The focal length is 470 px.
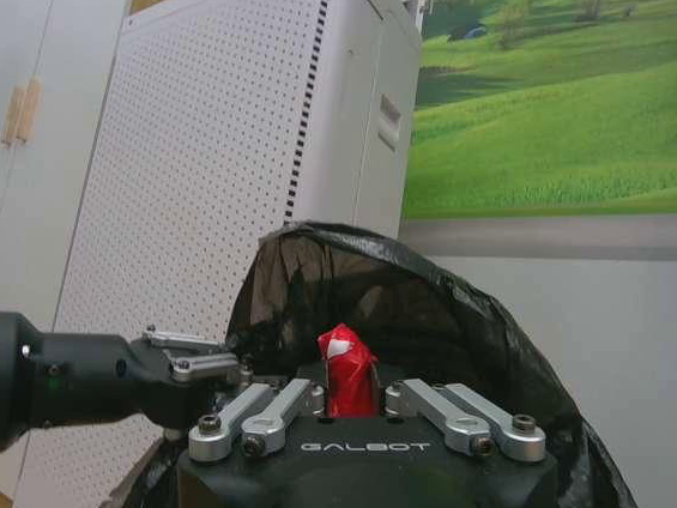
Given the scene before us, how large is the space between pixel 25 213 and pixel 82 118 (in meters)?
0.273

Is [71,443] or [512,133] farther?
[512,133]

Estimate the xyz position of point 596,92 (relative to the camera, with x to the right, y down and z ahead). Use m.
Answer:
(0.507, -0.317, 0.943)

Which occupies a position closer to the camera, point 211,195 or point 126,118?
point 211,195

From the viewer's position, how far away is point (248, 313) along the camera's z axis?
0.293m

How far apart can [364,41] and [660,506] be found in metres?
0.866

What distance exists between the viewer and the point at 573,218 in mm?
913

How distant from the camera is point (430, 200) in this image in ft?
3.561

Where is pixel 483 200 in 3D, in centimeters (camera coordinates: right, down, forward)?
(30.9, -11.4, 101.8)

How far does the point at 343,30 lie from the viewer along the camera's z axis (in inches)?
26.19

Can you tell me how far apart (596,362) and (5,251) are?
1.305 meters

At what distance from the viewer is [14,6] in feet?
4.592

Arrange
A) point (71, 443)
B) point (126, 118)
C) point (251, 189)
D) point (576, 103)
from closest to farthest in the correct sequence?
point (251, 189) → point (71, 443) → point (126, 118) → point (576, 103)

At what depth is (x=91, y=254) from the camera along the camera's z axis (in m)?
0.840

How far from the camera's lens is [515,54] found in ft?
3.451

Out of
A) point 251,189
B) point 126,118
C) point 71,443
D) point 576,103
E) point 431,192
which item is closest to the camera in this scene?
point 251,189

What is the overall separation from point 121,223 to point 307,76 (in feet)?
1.369

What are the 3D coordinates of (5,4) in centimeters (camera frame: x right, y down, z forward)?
(-103.7, -77.8, 144.9)

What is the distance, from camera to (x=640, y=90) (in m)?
0.901

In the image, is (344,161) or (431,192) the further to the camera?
(431,192)

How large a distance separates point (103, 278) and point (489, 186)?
2.572 ft

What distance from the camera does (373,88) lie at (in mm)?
737

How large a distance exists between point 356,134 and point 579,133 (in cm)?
51.6
